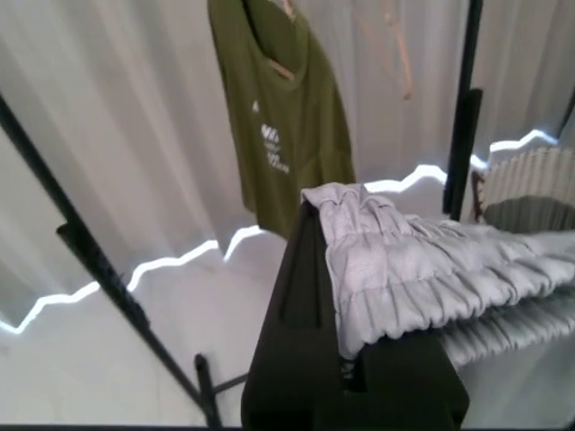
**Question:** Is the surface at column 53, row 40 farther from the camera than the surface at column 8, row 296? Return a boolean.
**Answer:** false

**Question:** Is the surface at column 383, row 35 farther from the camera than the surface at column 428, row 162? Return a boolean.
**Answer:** false

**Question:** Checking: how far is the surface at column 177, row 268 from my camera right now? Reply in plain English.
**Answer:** About 1.5 m.

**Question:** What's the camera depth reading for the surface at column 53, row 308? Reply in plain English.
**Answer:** It's roughly 1.4 m from the lens.

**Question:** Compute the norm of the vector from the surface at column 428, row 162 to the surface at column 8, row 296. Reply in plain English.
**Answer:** That's roughly 1.7 m.

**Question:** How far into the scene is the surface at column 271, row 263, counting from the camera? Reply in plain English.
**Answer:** Looks like 1.5 m.

